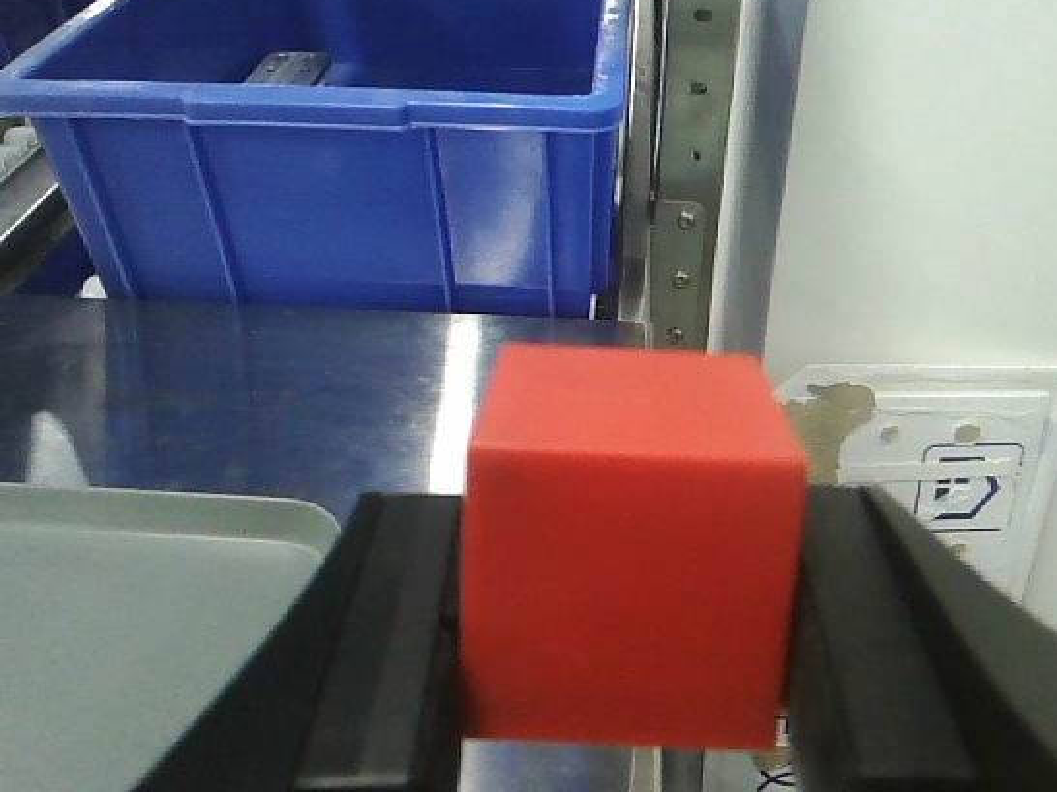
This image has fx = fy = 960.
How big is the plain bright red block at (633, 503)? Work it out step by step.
Actual span ≈ 4.4 cm
Endpoints: (621, 742), (641, 351)
Span in the image = √((641 − 621)² + (742 − 351)²) = 392 px
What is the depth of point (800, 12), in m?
0.699
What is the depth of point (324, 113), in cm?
50.1
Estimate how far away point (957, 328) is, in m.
0.815
